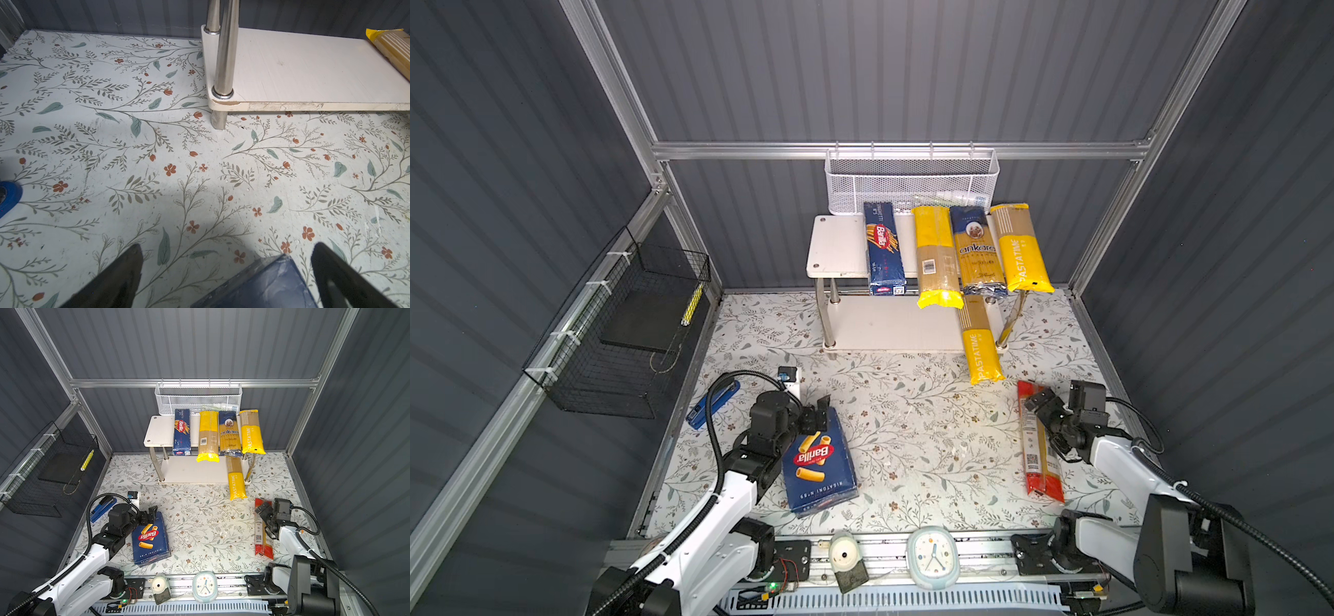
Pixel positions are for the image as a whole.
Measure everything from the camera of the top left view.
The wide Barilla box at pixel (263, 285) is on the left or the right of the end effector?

right

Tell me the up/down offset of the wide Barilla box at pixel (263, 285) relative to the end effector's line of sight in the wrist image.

down: 4.5 cm

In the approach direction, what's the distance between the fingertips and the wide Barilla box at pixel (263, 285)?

around 0.9 cm

